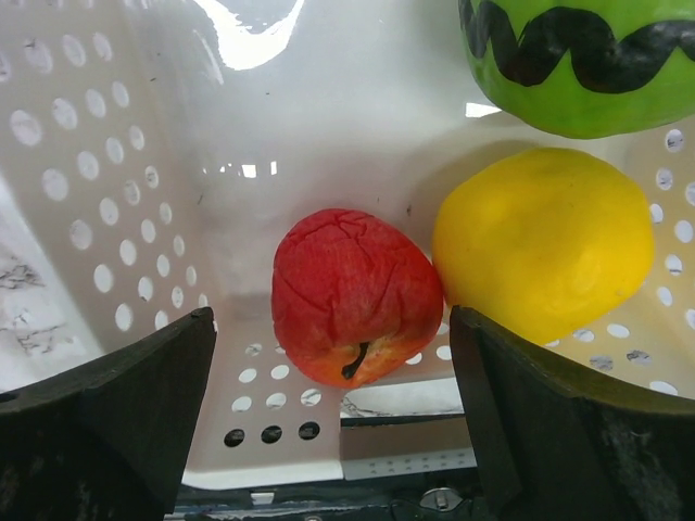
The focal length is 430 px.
### If the yellow fruit seen at (544, 239) were in the middle of the frame, which direction, left or right, would the camera turn to put the red toy fruit seen at (358, 299) there instead?
left

### Would moving the yellow fruit seen at (544, 239) rightward in the camera view bring it horizontally closer to the red toy fruit seen at (358, 299)?
no

